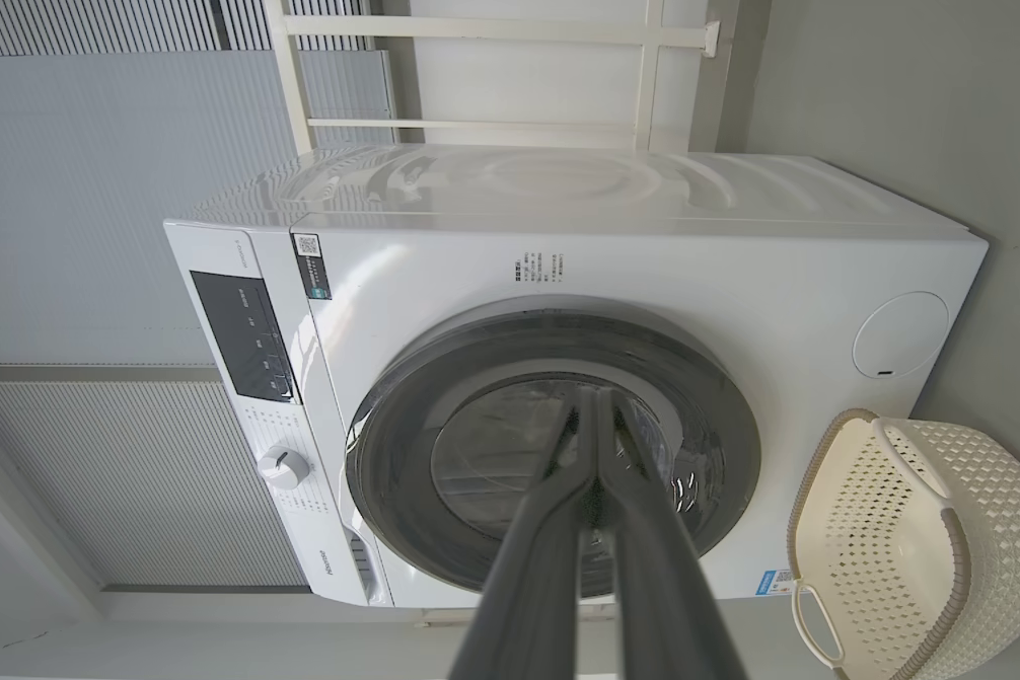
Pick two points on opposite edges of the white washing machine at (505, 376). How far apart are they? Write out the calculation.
Actual size ≈ 73.8 cm
Opposite edges: (223, 376), (926, 376)
Size in the image = 926 - 223 = 703 px
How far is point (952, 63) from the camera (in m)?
0.520
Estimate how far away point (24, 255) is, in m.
1.153
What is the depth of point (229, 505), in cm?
154.0
